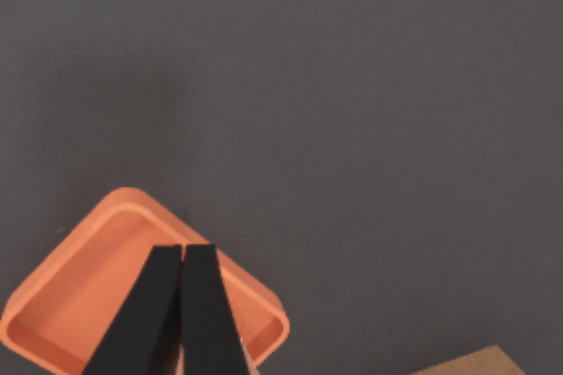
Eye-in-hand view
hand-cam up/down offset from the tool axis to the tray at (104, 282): Down: 0.04 m
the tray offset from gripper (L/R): Left: 0.04 m
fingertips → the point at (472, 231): 0.17 m
